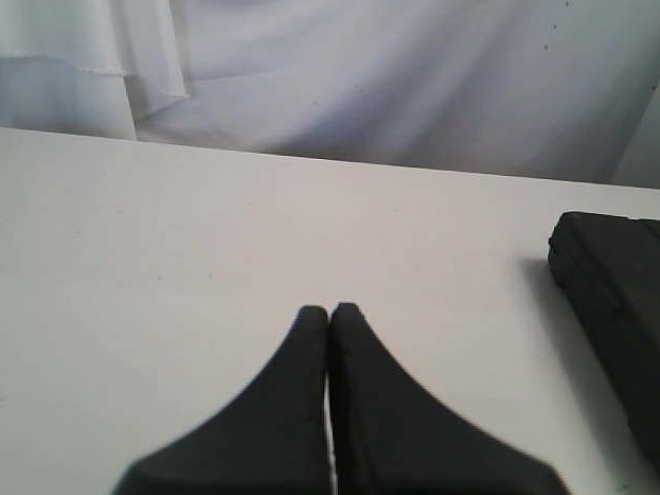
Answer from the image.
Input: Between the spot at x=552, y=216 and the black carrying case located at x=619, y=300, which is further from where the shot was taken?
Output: The spot at x=552, y=216.
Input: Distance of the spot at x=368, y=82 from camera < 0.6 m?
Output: No.
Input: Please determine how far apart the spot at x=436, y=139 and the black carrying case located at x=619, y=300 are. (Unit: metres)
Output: 0.537 m.
